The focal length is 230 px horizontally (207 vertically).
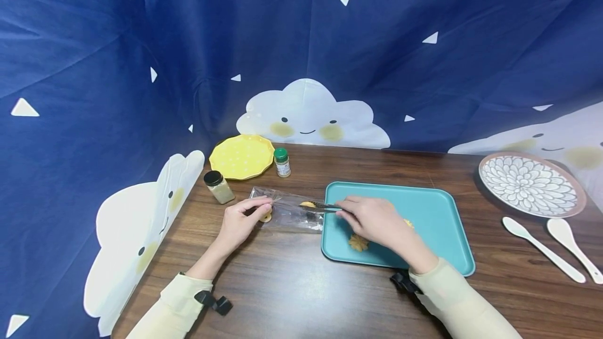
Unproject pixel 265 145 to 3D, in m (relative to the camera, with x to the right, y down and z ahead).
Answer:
(-0.097, -0.084, 0.709)

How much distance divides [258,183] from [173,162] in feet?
0.754

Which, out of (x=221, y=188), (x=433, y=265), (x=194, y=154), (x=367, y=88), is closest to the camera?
(x=433, y=265)

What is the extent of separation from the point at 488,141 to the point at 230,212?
0.721m

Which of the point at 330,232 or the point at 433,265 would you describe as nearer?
the point at 433,265

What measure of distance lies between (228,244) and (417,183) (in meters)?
0.500

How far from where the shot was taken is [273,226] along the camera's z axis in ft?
1.808

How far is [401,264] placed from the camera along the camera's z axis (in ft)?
1.502

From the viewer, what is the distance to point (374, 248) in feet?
1.583

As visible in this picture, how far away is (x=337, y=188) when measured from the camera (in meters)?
0.596

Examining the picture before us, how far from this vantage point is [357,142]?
66.5 cm

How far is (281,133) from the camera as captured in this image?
2.309 ft

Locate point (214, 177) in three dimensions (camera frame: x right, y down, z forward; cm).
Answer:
(-19.5, 2.2, 53.8)

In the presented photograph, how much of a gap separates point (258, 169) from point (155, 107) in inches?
12.51

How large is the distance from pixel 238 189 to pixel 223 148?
176mm

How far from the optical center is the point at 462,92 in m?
0.467

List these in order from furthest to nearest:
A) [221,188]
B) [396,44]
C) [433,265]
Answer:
[221,188] → [396,44] → [433,265]

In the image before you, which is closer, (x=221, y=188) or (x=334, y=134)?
(x=221, y=188)

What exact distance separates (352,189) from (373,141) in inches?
7.11

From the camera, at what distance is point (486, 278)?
0.443m

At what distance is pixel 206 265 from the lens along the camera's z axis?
1.459 ft

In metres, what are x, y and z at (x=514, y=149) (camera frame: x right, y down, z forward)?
(0.588, -0.059, 0.605)

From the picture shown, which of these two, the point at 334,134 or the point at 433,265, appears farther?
the point at 334,134
